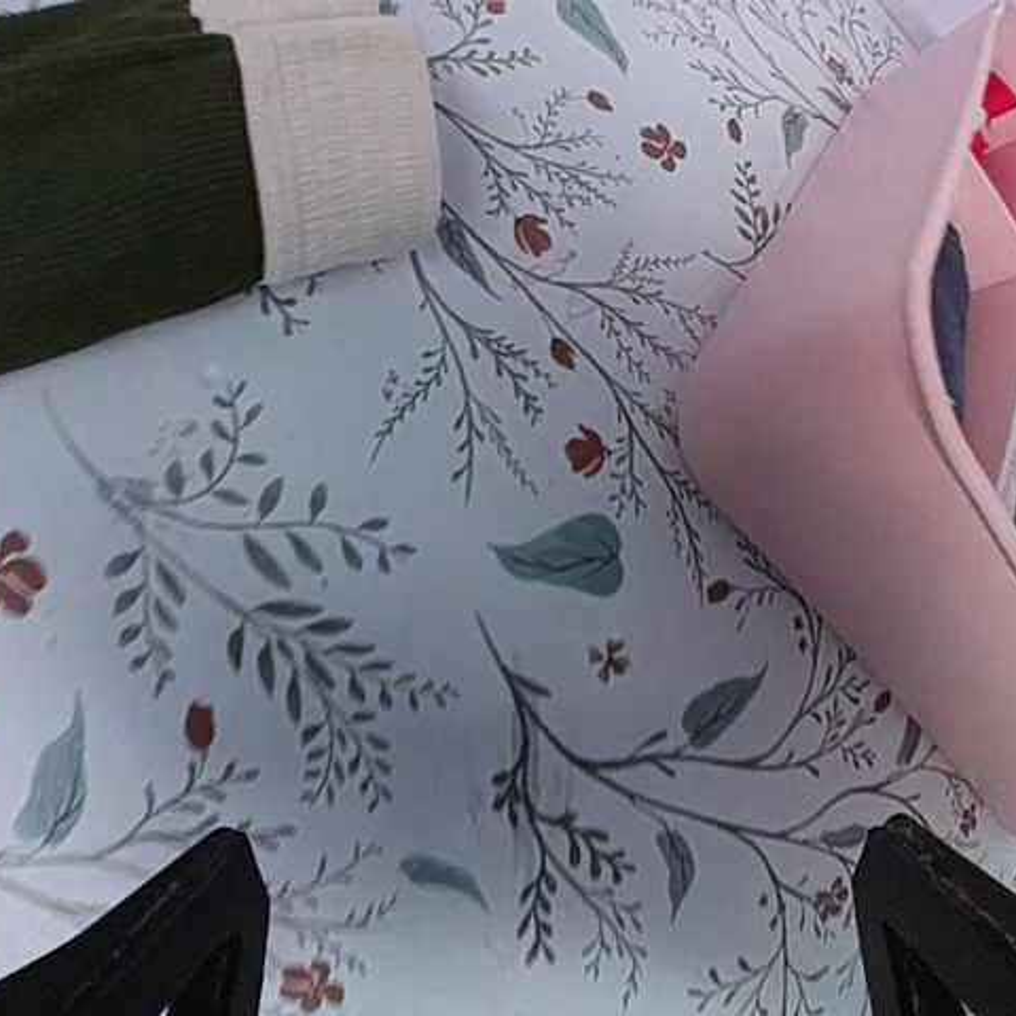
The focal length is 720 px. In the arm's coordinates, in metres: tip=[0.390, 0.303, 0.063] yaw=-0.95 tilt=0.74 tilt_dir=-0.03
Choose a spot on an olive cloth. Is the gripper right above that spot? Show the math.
Olive cloth: pixel (98, 168)
Going straight down, the gripper lands at: (427, 783)
Offset right in the image ~ -0.073 m
Offset up in the image ~ 0.114 m
Image right, in the arm's axes = (cos(yaw), sin(yaw)) = (cos(-0.95), sin(-0.95)) = (0.582, -0.813)
Image up, in the arm's axes = (-sin(yaw), cos(yaw)) = (0.813, 0.582)
Move = offset right * image right + offset up * image up = -0.073 * (0.582, -0.813) + 0.114 * (0.813, 0.582) = (0.050, 0.126) m
Goal = tip + move = (0.390, 0.303) + (0.050, 0.126) = (0.440, 0.429) m
Length of the move = sqrt(0.050**2 + 0.126**2) = 0.136 m
Lined up (within 0.02 m)? 0.136 >= 0.02, so no
